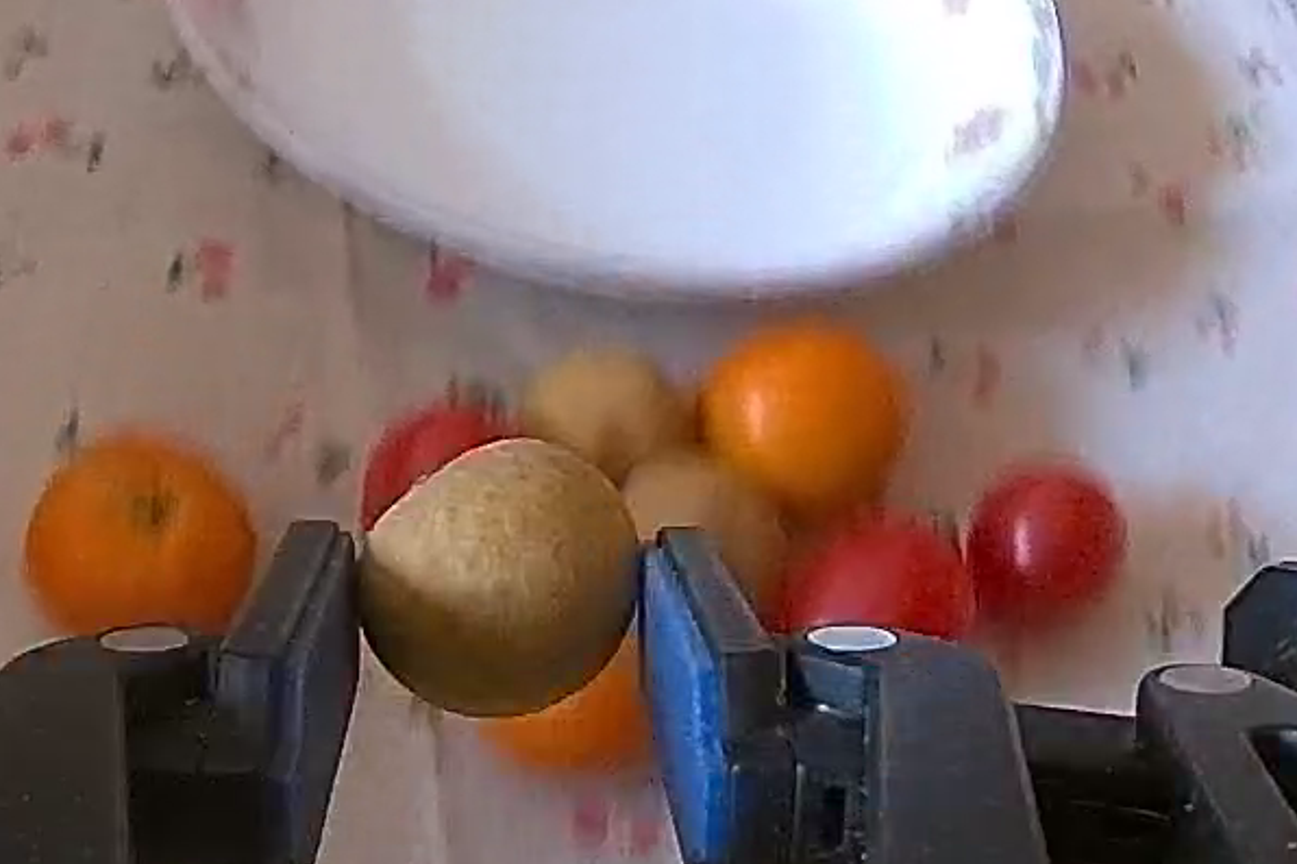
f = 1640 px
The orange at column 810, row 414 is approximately 3.3 centimeters in width.
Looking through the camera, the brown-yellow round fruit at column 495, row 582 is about 14.1 centimeters away.
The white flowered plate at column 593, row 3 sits 35.5 centimeters from the camera.
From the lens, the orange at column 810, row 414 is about 25.9 centimeters away.
